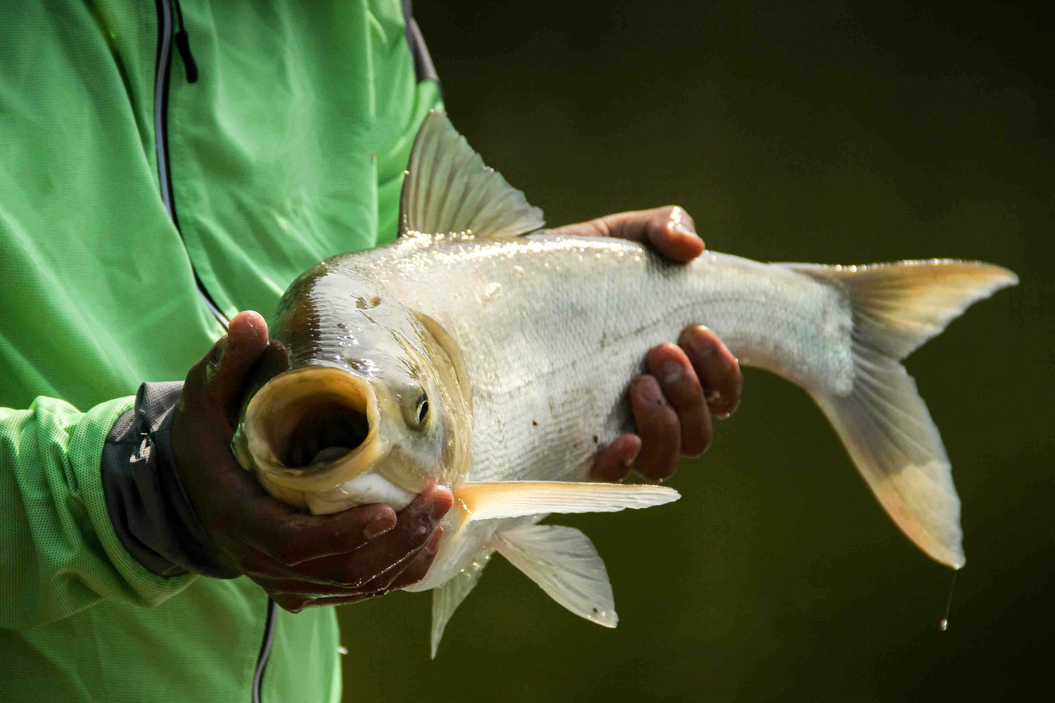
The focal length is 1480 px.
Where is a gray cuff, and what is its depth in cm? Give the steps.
Pixel: (155, 491)
Endpoints: (141, 386), (178, 573)
Apparent size = sqrt((178 - 141)^2 + (573 - 386)^2) = 191 px
True size: about 9.5 cm
Distance = focal length * true size / apparent size = 1480 * 9.5 / 191 = 73.6 cm
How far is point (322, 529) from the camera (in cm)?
68.2
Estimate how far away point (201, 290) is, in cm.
89.7
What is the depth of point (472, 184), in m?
0.940
